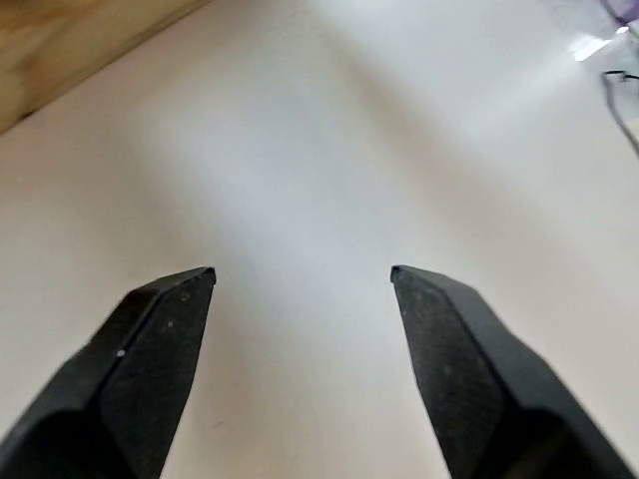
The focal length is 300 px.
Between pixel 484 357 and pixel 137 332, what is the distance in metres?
0.066

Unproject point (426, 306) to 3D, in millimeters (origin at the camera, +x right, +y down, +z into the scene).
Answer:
(28, 13, 76)

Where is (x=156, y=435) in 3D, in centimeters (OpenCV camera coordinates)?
(-3.4, 3.9, 6.5)

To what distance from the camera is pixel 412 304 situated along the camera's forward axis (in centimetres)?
8.5

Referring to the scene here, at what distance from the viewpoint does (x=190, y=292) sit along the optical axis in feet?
0.270

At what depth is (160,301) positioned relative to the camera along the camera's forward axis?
0.222ft

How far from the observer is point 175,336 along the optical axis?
2.90 inches

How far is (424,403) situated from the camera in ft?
0.254

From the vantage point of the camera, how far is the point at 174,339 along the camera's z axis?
7.3 cm

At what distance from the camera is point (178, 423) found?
7.5cm

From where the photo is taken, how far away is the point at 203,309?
90mm

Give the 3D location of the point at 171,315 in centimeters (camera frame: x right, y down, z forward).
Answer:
(-3.3, 1.4, 7.2)

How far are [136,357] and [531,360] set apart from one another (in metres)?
0.074

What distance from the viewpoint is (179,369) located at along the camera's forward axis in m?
0.076
